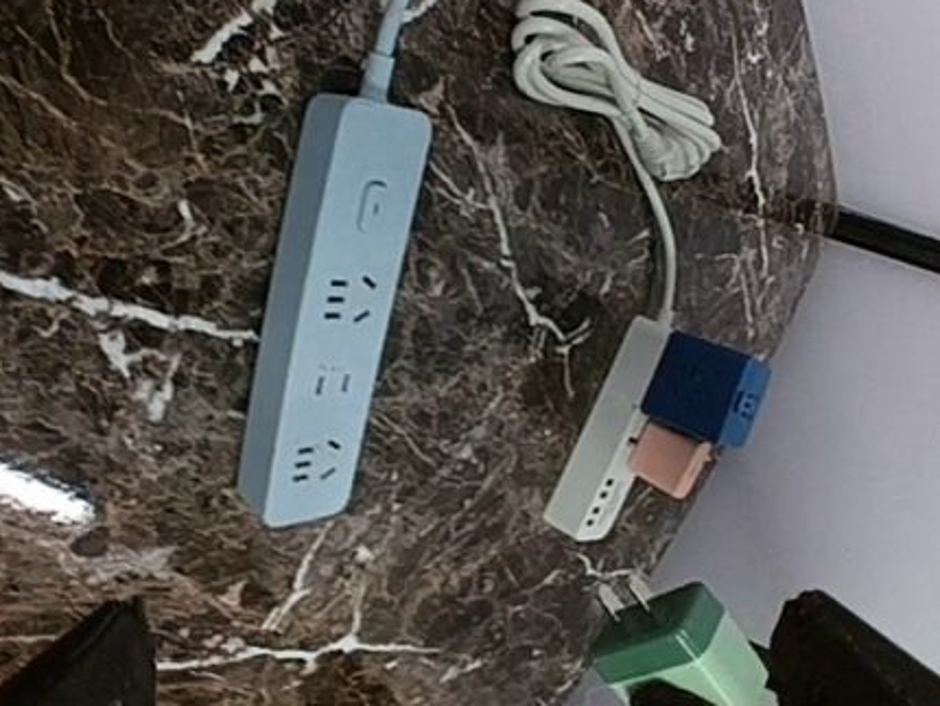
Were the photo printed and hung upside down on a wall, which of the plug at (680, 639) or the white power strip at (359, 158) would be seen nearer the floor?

The white power strip.

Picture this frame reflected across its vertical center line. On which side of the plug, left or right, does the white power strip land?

Right.

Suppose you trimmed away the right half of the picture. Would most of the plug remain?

No.

